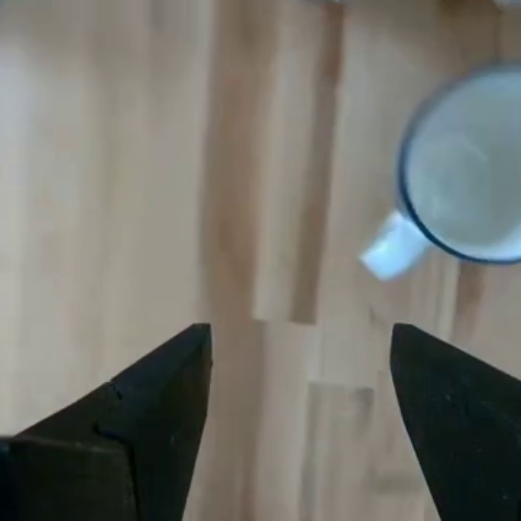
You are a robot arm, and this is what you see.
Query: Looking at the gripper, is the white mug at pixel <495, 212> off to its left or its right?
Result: right
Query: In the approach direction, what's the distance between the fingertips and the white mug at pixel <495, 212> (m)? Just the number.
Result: 0.117
